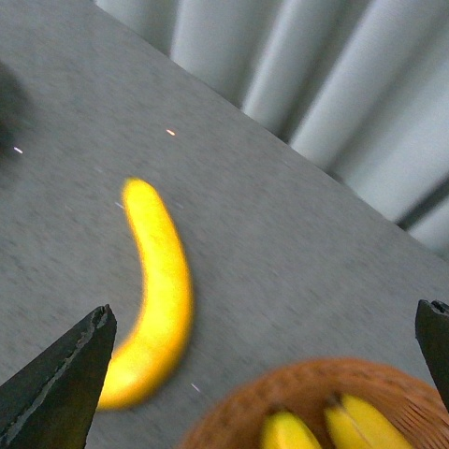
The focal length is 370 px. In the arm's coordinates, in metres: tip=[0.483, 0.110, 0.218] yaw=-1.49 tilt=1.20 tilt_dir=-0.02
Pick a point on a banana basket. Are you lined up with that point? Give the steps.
Banana basket: at (298, 383)
Going straight down, the gripper lands at: (157, 432)
Offset right in the picture ≈ 0.074 m
Offset up in the picture ≈ 0.020 m
Picture right, in the arm's axes = (cos(yaw), sin(yaw)) = (cos(-1.49), sin(-1.49)) = (0.081, -0.997)
Picture up, in the arm's axes = (-sin(yaw), cos(yaw)) = (0.997, 0.081)
Move = offset right × picture right + offset up × picture up = 0.074 × (0.081, -0.997) + 0.020 × (0.997, 0.081) = (0.026, -0.072) m
Target = tip + move = (0.483, 0.110) + (0.026, -0.072) = (0.509, 0.038) m
Length of the move = √(0.026² + (-0.072)²) = 0.077 m
Lined up (within 0.02 m)? 0.077 ≥ 0.02, so no
